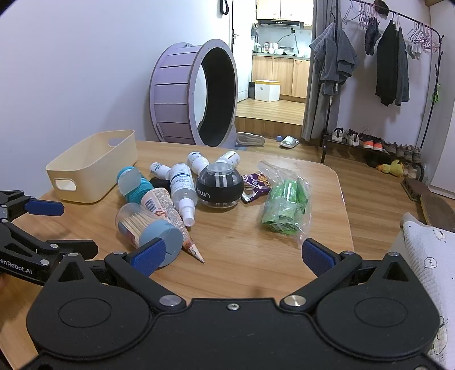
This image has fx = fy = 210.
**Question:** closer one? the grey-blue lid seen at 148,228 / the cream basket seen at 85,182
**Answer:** the grey-blue lid

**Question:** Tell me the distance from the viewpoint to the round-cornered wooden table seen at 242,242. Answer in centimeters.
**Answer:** 26.0 centimeters

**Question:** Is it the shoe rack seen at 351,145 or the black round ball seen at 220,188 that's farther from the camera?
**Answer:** the shoe rack

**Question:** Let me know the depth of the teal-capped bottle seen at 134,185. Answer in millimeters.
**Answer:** 272 millimeters

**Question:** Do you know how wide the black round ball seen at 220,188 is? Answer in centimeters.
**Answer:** 6.9 centimeters

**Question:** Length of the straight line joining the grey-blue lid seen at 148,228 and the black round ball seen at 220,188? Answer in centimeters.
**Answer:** 11.7 centimeters

